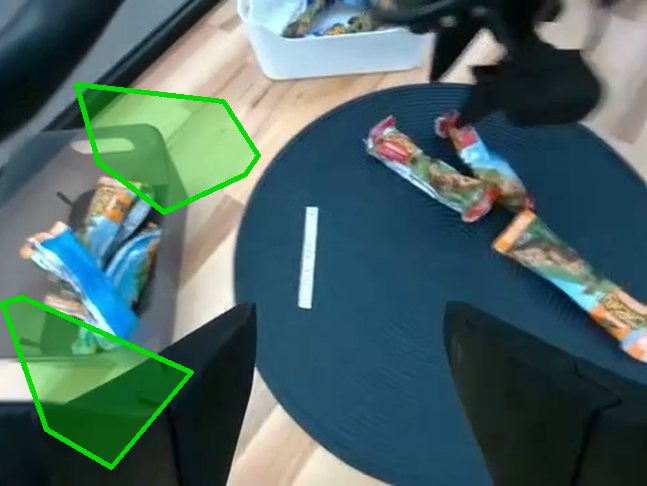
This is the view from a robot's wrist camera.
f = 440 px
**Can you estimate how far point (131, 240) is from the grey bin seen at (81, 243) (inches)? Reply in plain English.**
I get 1.6 in.

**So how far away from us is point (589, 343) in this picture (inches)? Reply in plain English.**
Somewhere near 13.6 in.

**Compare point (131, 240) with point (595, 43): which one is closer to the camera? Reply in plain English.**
Point (131, 240) is nearer.

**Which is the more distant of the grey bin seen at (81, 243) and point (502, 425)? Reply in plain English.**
The grey bin seen at (81, 243) is further away.

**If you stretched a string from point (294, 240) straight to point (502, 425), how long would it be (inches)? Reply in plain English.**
Best guess: 13.0 in.

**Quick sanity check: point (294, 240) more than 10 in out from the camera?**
yes

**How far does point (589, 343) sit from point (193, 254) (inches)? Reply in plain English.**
approx 13.5 in

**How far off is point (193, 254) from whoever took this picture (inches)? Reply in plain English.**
Looks like 15.9 in.

